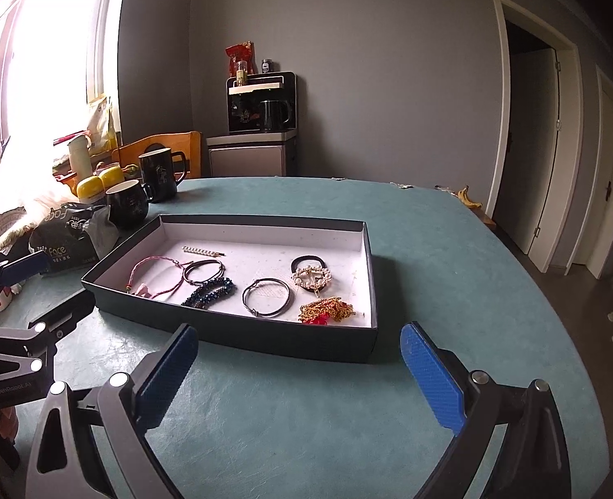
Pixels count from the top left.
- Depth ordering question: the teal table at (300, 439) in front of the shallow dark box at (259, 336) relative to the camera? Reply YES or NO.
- YES
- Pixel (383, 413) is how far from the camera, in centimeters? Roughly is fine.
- 14 centimeters
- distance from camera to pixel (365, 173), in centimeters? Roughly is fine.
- 141 centimeters
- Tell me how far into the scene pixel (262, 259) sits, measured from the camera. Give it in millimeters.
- 294 millimeters
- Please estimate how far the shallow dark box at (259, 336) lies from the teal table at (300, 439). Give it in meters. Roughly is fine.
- 0.08 meters
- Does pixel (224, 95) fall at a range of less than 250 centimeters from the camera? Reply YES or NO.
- YES
